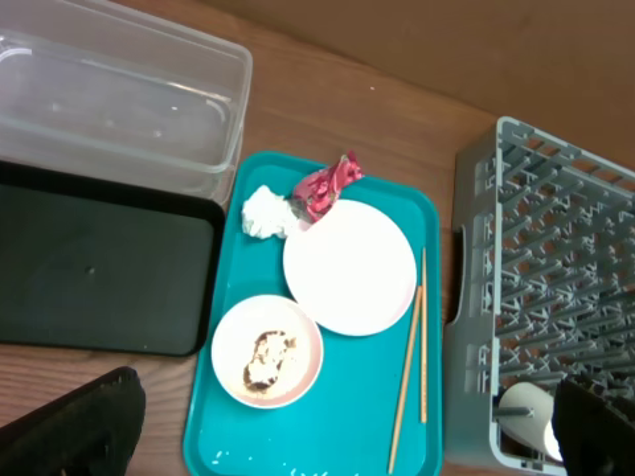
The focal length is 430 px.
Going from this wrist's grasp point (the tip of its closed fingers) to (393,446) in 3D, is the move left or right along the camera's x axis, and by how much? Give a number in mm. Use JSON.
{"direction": "right", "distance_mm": 86}

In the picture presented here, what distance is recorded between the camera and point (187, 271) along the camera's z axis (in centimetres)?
52.0

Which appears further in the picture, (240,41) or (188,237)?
(240,41)

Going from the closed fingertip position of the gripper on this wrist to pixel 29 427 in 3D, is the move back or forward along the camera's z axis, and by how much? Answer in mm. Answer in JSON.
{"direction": "back", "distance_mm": 27}

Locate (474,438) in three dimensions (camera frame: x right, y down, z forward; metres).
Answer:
(0.179, 0.228, 0.473)

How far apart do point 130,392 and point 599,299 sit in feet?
2.485

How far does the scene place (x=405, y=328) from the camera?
575 mm

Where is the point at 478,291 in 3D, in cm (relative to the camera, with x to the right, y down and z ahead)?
(21.6, 7.2, 56.0)

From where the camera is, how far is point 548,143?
0.661m

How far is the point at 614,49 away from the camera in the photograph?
2.051ft

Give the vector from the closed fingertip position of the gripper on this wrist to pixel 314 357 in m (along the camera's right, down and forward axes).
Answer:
(-0.009, 0.103, 0.397)

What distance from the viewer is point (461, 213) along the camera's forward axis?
2.150 ft

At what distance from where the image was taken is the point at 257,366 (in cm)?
47.7

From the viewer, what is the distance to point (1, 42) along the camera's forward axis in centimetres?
55.2

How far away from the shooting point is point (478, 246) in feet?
1.933

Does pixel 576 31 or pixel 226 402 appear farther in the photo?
pixel 576 31

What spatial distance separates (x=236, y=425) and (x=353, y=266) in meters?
0.242

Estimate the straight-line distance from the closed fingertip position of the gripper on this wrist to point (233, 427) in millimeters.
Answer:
426

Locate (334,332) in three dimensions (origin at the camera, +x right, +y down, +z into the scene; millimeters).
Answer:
(22, 120, 545)

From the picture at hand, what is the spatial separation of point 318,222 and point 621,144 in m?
0.672

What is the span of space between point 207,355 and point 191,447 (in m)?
0.094

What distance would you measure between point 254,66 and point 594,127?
640 millimetres

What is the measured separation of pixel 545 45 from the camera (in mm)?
641

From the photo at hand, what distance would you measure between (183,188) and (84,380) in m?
0.226

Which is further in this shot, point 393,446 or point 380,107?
point 380,107

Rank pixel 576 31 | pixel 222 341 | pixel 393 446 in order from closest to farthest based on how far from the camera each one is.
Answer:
pixel 222 341 → pixel 393 446 → pixel 576 31

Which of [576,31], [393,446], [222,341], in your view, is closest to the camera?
[222,341]
